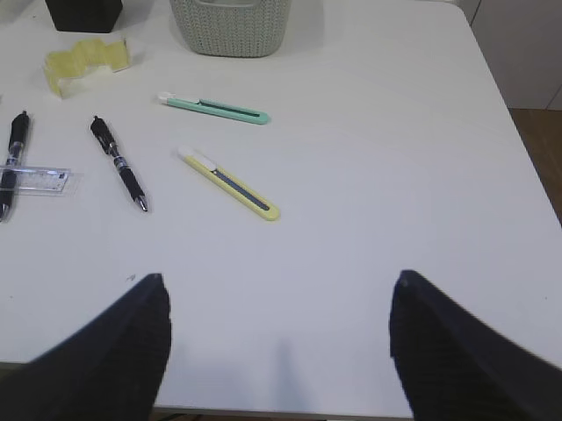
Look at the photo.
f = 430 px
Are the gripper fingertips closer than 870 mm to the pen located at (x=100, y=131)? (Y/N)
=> Y
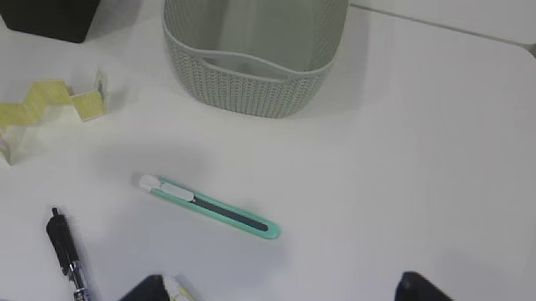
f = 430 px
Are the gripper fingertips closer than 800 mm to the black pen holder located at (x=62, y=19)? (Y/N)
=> Y
